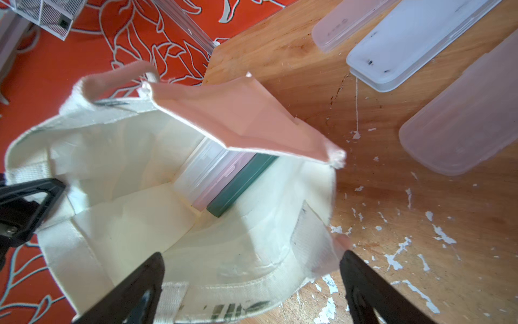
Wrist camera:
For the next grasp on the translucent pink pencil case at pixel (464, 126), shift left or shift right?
Right.

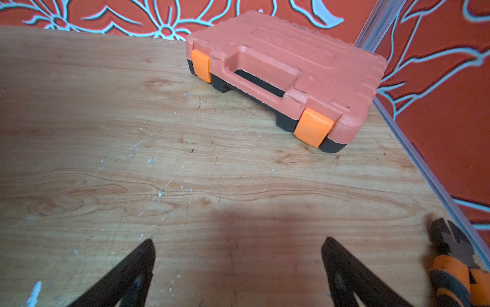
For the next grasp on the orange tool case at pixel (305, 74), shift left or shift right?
Right.

